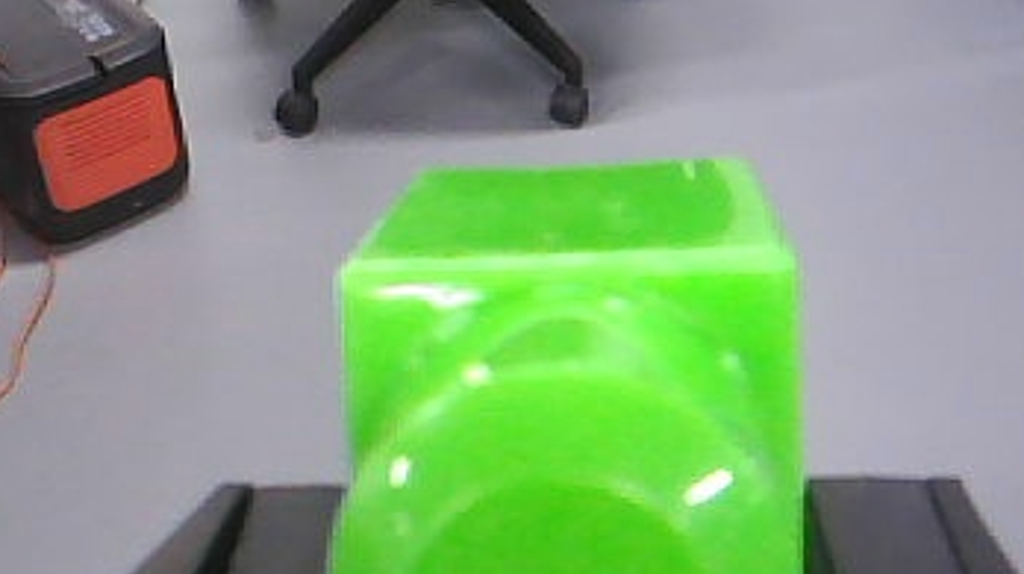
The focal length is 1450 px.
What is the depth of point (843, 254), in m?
1.800
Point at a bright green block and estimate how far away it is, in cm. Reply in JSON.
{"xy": [569, 554], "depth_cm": 8.8}
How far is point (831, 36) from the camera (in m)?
2.188
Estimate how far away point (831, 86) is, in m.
2.088
